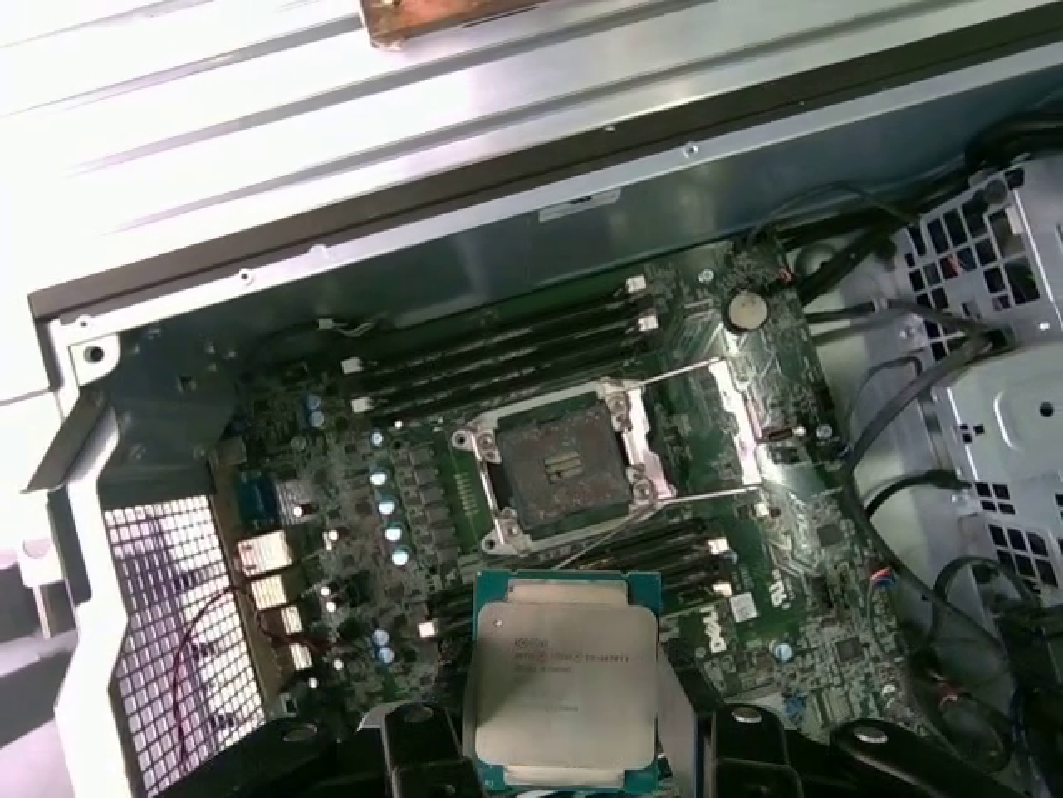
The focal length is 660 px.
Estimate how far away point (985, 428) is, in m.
0.258
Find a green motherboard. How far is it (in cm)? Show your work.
Position in the image: (628, 419)
Endpoints: (261, 606), (834, 480)
Span in pixels = sqrt((834 - 261)^2 + (606 - 480)^2) = 587 px
True span ≈ 29.1 cm
Depth = focal length * true span / span in pixels = 660 * 29.1 / 587 = 32.7 cm
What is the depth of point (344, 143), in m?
0.370
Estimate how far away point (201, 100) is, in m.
0.372
